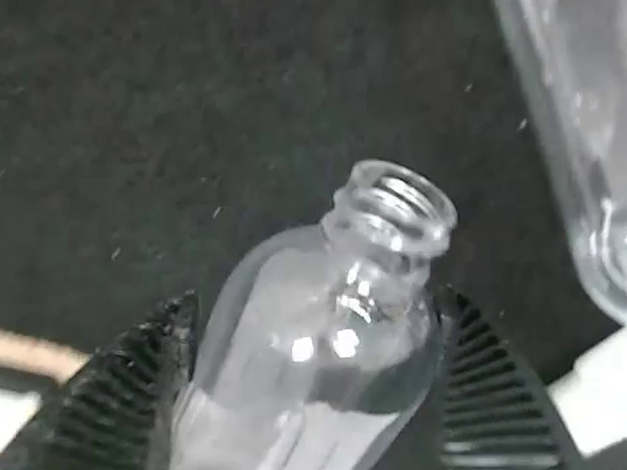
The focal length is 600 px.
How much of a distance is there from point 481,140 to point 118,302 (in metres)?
0.096

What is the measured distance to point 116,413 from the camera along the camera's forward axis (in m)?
0.094

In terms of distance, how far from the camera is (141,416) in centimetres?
9.5

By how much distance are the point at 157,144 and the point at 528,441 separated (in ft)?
0.309

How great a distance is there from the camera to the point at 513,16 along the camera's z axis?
0.127 m

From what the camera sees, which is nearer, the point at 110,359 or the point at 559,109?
the point at 110,359

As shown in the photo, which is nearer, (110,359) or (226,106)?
(110,359)

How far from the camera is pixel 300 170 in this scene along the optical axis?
13.9 centimetres

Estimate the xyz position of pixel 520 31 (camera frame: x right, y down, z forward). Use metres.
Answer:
(0.043, -0.042, 0.128)

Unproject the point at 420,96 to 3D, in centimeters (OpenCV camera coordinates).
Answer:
(2.3, -3.0, 13.4)

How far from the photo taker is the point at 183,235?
0.144m

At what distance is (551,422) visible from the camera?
9.6cm

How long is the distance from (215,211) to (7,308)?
2.37 inches

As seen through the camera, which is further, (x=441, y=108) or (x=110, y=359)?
(x=441, y=108)

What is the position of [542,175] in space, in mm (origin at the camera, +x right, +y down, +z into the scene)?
(52, -14, 142)

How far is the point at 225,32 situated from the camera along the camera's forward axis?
0.125 metres

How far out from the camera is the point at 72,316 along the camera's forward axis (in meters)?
0.151

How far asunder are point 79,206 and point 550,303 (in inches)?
4.65

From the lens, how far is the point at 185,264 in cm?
14.7

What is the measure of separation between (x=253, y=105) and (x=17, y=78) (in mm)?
51

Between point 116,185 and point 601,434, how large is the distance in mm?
137
